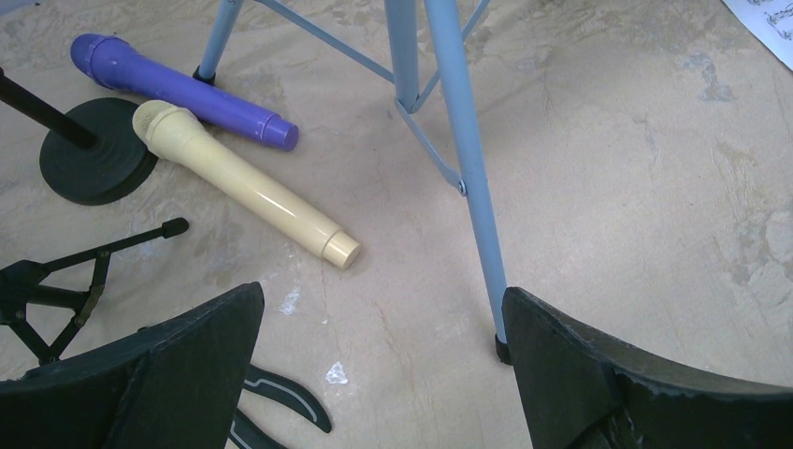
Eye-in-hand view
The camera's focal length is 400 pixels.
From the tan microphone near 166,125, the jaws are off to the right as seen in the photo.
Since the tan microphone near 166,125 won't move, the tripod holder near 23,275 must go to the right in the image to meet it.
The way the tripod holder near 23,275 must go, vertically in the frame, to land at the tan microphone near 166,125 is up.
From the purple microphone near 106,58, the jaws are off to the right as seen in the photo.
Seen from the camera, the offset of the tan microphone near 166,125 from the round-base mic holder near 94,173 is 78 mm to the right, 39 mm up and 19 mm back.
